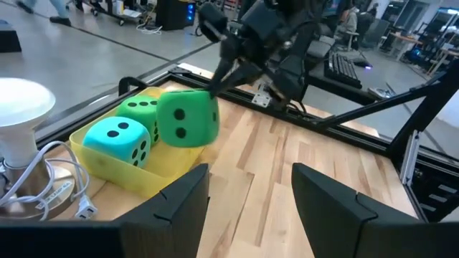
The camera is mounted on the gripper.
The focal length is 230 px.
Q1. From where this photo was taken, how far away is the bright green die at x=188, y=119? Measure in cm. Roughly is fine.
A1. 32 cm

Q2. Measure the width of the bright green die at x=188, y=119 from the image. Measure in cm. Roughly is fine.
A2. 9 cm

